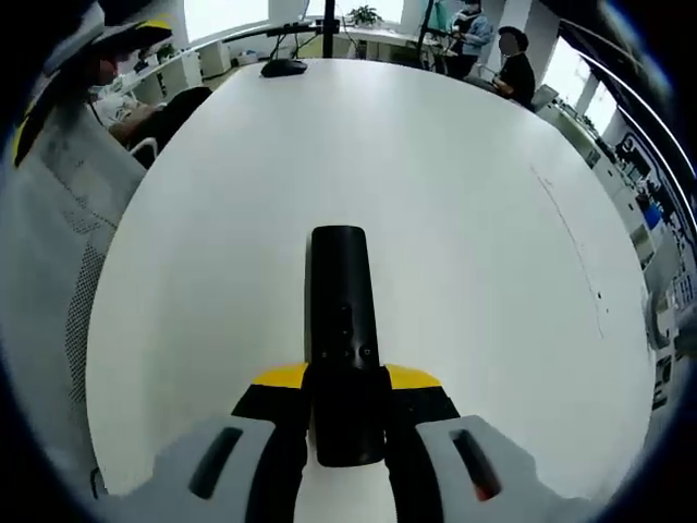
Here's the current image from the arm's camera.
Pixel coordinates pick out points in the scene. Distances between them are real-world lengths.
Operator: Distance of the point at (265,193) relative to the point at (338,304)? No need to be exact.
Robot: roughly 5 in
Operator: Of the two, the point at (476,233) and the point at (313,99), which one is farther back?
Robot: the point at (313,99)
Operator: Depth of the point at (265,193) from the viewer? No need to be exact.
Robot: roughly 7 in
